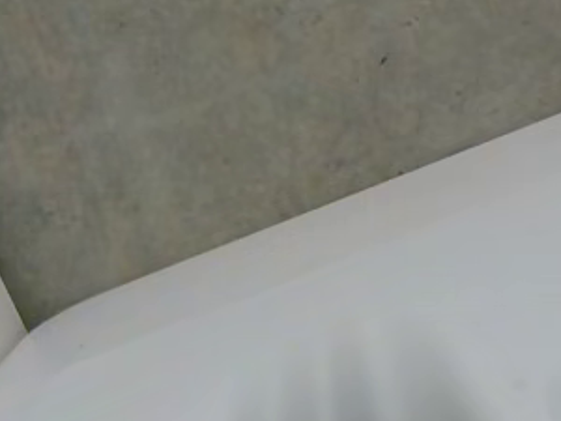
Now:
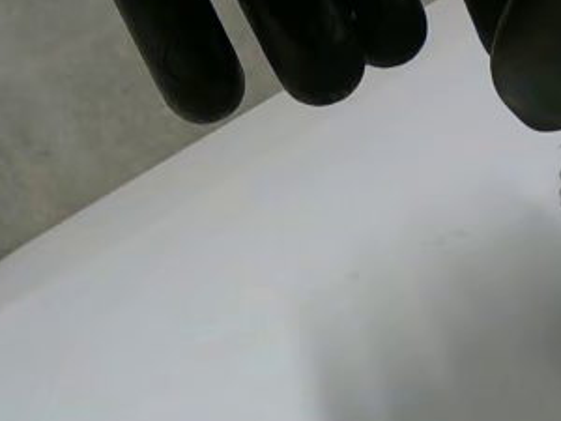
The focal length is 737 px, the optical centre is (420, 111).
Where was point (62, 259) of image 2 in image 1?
[142, 318]
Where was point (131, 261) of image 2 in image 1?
[228, 332]
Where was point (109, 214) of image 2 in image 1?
[190, 280]
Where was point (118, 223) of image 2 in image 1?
[204, 291]
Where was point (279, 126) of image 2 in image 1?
[381, 220]
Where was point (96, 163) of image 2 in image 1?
[180, 227]
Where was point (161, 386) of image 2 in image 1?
out of view
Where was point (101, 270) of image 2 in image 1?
[194, 336]
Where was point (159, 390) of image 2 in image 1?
out of view
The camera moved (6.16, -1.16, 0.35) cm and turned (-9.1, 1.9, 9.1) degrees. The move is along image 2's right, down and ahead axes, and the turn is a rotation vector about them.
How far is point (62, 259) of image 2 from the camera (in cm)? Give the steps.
In image 1: (142, 318)
Lens distortion: small
Without the rotation = (142, 318) rotated by (9.1, -1.9, -9.1) degrees = (151, 240)
Parallax in x = 151 - 62 = 89 px
Pixels from centre = 151 - 420 = -269 px
Depth = (focal length · move right - pixels from centre · move ahead) / parallax = (737 · 6.16 - (-269) · 0.35) / 89 = (4539.92 - (-94.15)) / 89 = 4634.07 / 89 = 52.1 cm
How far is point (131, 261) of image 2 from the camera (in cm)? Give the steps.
In image 1: (228, 332)
Lens distortion: small
Without the rotation = (228, 332) rotated by (9.1, -1.9, -9.1) degrees = (237, 239)
Parallax in x = 237 - 131 = 106 px
Pixels from centre = 237 - 420 = -183 px
Depth = (focal length · move right - pixels from centre · move ahead) / parallax = (737 · 6.16 - (-183) · 0.35) / 106 = (4539.92 - (-64.05)) / 106 = 4603.97 / 106 = 43.4 cm
